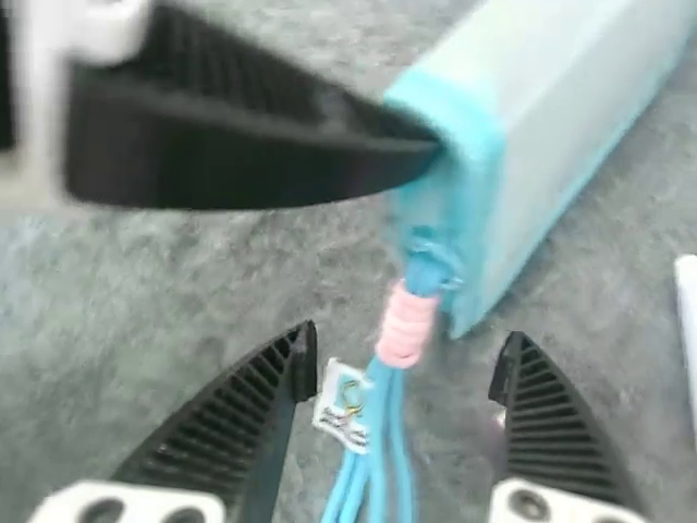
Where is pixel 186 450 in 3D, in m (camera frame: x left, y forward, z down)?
(0.030, 0.087, 0.033)

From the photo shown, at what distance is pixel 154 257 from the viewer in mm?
210

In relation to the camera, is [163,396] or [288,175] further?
[163,396]

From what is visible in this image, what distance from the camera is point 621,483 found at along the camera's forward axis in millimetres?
81

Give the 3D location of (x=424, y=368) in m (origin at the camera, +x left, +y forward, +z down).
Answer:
(-0.027, 0.202, 0.044)

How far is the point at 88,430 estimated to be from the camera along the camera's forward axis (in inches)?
7.39

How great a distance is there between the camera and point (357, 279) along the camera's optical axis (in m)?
0.212

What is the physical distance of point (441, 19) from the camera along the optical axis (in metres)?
0.266

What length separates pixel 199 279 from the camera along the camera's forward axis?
20.8 centimetres

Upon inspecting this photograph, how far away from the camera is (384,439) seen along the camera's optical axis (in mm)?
192

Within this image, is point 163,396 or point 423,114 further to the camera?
point 163,396

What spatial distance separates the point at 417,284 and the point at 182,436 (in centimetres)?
8.3

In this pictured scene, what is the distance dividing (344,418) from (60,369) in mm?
114

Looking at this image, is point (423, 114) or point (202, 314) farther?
point (202, 314)

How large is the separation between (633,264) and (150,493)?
0.711 feet

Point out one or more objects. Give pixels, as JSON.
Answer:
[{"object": "blue zip cord", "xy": [376, 481]}]

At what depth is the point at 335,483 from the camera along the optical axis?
18.5 cm

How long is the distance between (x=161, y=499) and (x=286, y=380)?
0.144 ft
